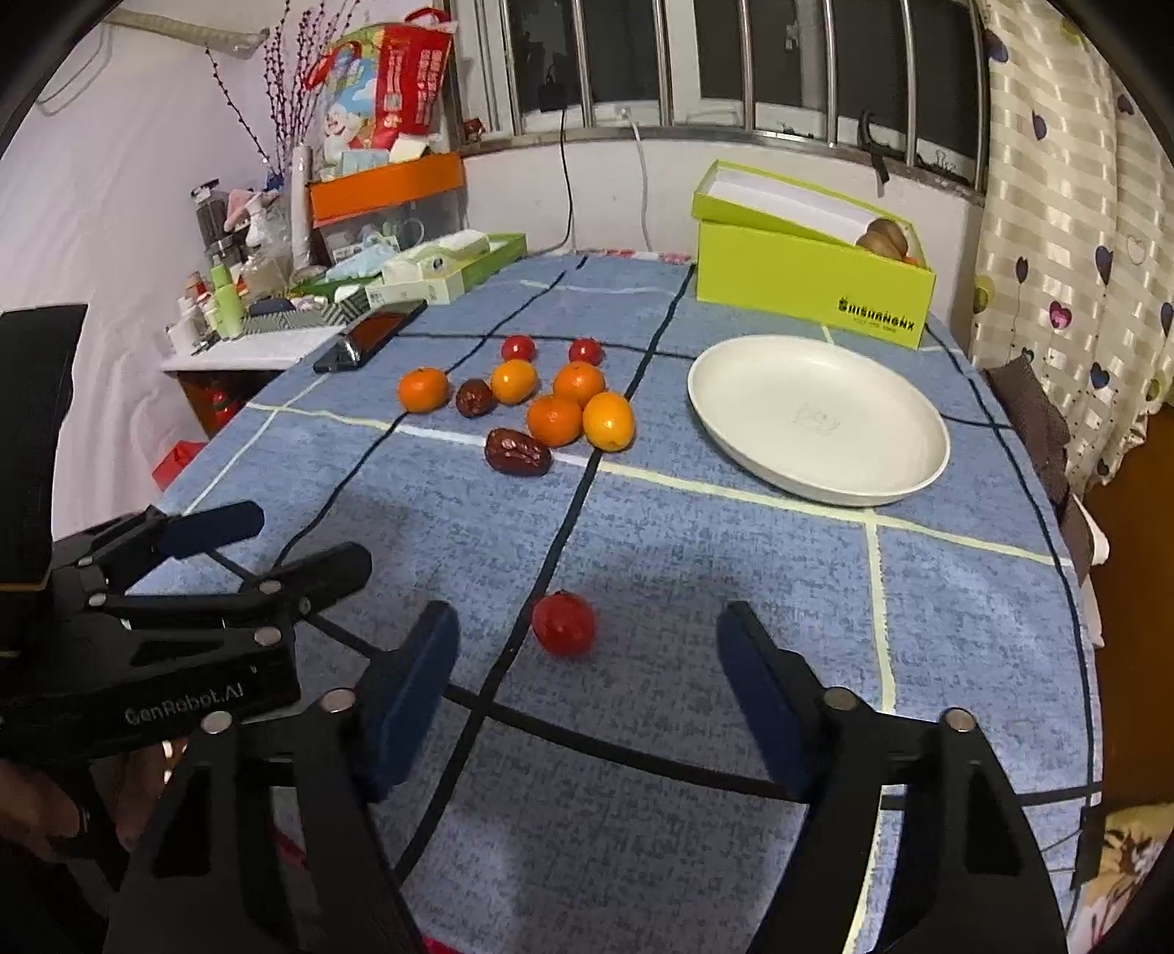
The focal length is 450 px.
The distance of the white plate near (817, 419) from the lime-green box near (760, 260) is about 232 mm.
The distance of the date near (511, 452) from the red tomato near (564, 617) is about 115 mm.
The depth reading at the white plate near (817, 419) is 286 mm.
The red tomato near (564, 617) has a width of 26 mm.
